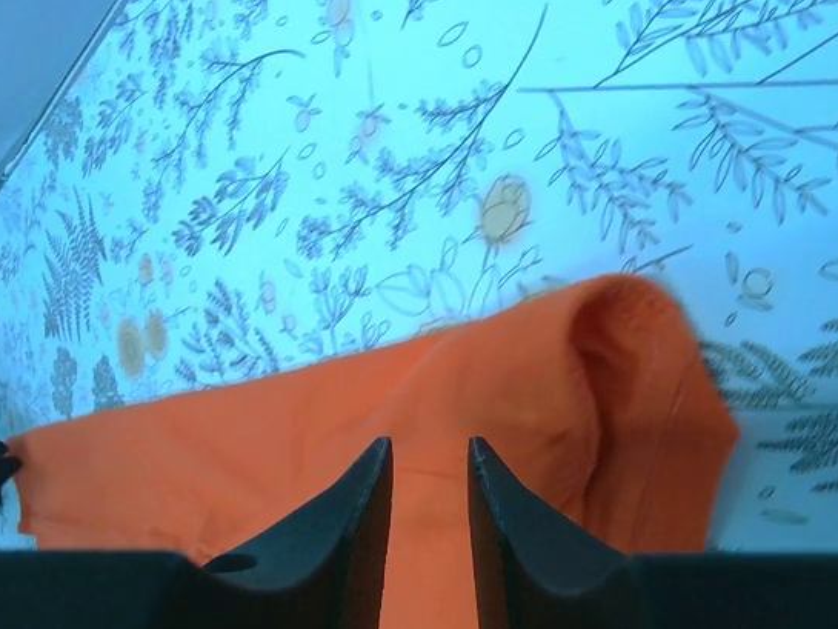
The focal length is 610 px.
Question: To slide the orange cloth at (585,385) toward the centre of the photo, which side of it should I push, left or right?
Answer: right

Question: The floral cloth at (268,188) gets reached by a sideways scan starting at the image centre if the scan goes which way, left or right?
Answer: left

